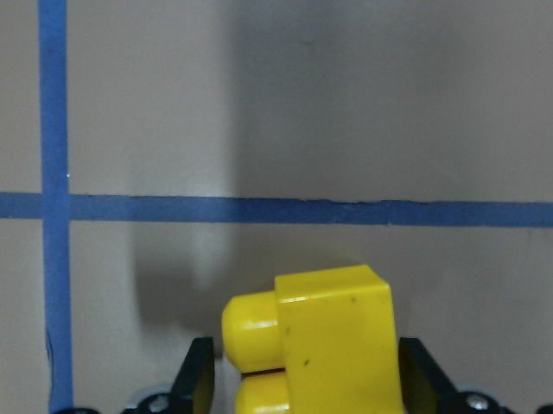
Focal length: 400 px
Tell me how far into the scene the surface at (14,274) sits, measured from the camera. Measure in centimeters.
15.8
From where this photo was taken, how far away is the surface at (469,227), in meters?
0.163
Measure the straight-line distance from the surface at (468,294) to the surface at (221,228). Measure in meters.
0.105
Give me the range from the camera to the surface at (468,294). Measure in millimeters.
165
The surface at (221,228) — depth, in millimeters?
159
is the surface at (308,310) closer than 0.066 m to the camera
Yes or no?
No.
